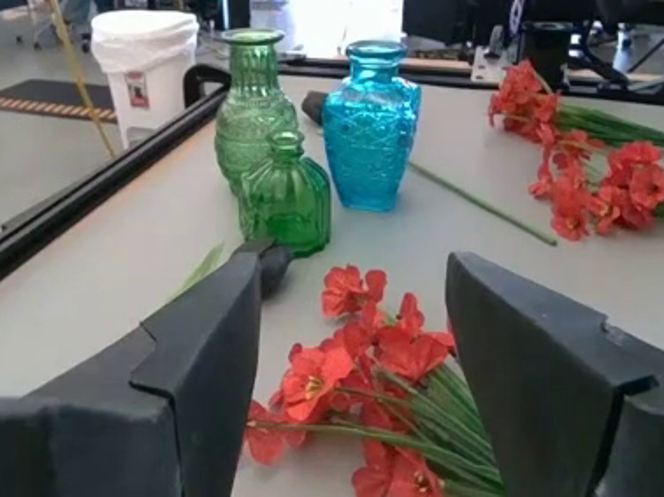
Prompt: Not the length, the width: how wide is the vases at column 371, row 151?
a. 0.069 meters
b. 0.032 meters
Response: a

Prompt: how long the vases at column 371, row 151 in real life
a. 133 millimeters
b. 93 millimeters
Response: a

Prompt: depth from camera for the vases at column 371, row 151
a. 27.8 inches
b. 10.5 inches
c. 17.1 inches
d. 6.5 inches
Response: c

